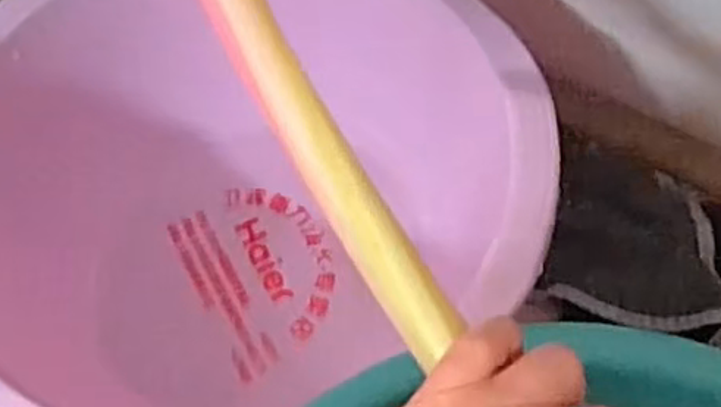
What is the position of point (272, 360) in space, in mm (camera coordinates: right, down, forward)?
(-63, 112, 687)

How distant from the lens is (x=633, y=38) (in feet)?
2.170

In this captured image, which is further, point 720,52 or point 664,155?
point 664,155

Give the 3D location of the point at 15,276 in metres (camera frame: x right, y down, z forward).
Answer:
(-0.229, 0.048, 0.639)

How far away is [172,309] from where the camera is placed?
0.719m

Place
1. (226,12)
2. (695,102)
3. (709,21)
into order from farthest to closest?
(695,102), (709,21), (226,12)

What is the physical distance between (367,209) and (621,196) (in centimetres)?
43.7

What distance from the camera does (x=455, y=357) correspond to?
304mm

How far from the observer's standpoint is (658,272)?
2.235 feet

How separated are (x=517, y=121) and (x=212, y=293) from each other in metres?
0.294

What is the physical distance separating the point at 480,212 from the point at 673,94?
0.615 ft

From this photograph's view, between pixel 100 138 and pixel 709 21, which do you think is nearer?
pixel 709 21

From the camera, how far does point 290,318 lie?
693 mm

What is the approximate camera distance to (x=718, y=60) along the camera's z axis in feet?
2.077

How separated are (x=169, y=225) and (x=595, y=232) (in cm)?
32.1

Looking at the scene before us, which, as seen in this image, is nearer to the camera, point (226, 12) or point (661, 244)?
point (226, 12)

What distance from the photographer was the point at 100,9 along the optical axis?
0.681 m

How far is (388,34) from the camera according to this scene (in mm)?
639

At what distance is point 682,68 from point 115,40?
408 millimetres

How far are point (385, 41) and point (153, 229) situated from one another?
0.748 ft

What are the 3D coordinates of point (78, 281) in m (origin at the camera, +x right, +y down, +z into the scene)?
(-0.198, 0.054, 0.675)

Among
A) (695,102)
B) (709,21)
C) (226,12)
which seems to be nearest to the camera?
(226,12)

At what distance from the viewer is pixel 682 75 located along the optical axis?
66.4cm
